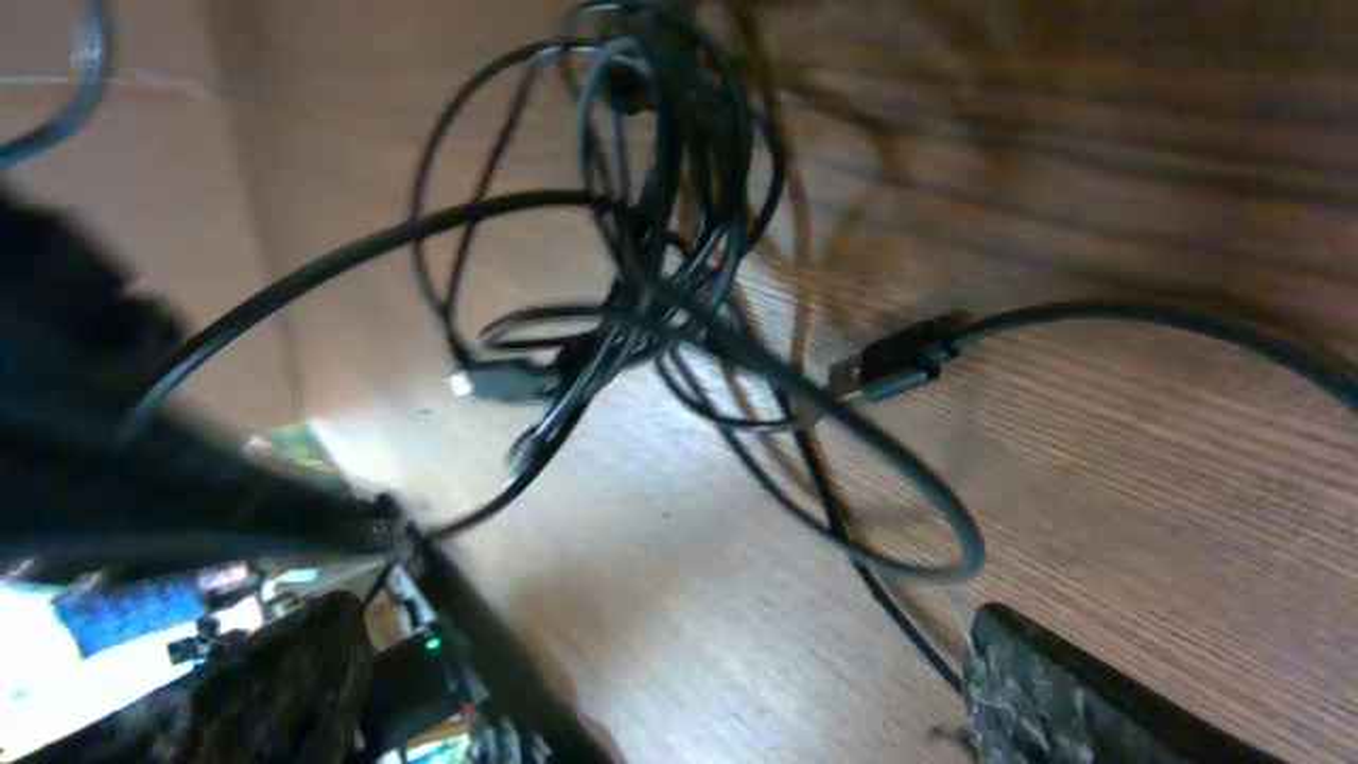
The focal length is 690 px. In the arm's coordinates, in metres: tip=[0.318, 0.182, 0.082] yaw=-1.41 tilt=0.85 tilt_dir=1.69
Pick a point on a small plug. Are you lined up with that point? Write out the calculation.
Small plug: at (898, 363)
Where the gripper would land if lowered straight down: (997, 431)
Gap right in the picture ~ -0.023 m
Gap up in the picture ~ 0.011 m
Picture right, in the arm's axes = (cos(yaw), sin(yaw)) = (cos(-1.41), sin(-1.41)) = (0.160, -0.987)
Picture up, in the arm's axes = (-sin(yaw), cos(yaw)) = (0.987, 0.160)
Move = gap right * picture right + gap up * picture up = -0.023 * (0.160, -0.987) + 0.011 * (0.987, 0.160) = (0.007, 0.024) m
Goal = tip + move = (0.318, 0.182) + (0.007, 0.024) = (0.325, 0.206) m
Distance to move = sqrt(0.007**2 + 0.024**2) = 0.025 m
Lined up (within 0.02 m)? 0.025 >= 0.02, so no
